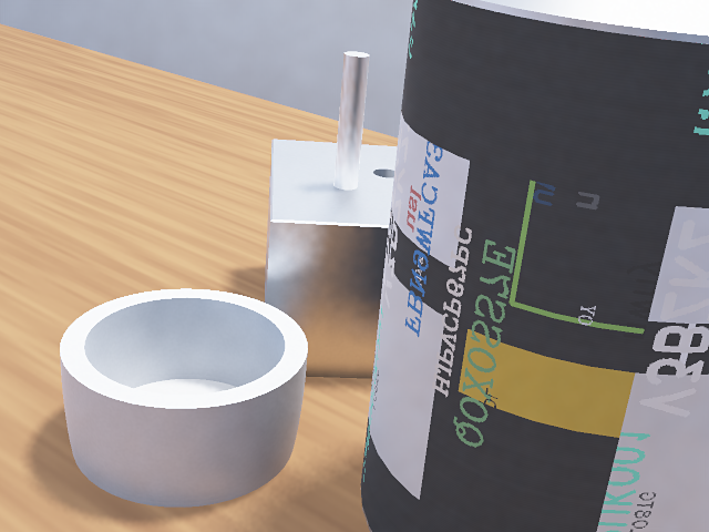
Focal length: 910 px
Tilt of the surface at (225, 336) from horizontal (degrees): 88 degrees
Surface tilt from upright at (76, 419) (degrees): 2 degrees
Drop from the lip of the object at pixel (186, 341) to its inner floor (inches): 0.9 inches
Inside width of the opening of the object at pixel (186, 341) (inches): 1.7 inches
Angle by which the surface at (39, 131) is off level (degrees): 0 degrees
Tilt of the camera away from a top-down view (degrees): 66 degrees
